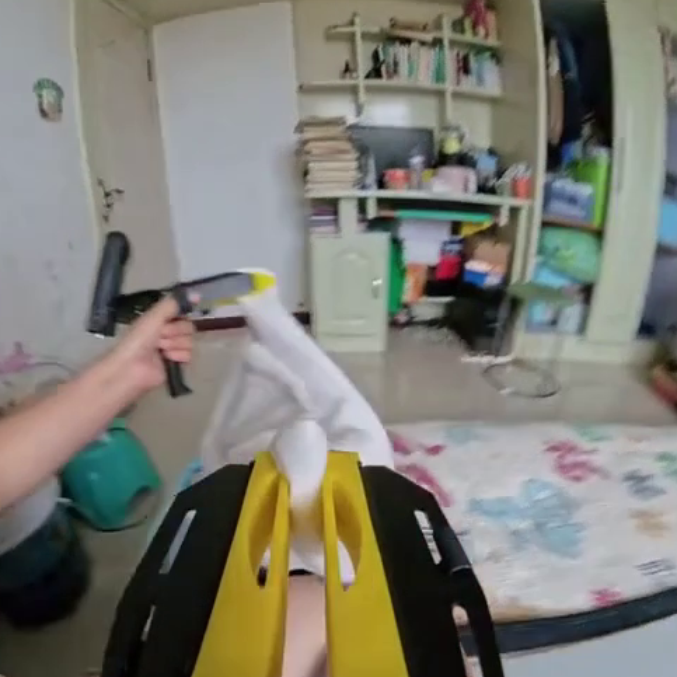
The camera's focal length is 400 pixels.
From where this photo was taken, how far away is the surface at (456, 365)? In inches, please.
88.9 inches
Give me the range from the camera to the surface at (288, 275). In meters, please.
2.879 meters
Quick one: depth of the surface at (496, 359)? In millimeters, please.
2261 millimeters
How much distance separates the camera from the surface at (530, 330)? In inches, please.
92.6 inches
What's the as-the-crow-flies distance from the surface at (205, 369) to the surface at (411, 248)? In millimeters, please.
1446 millimeters
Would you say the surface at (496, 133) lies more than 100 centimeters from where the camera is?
Yes
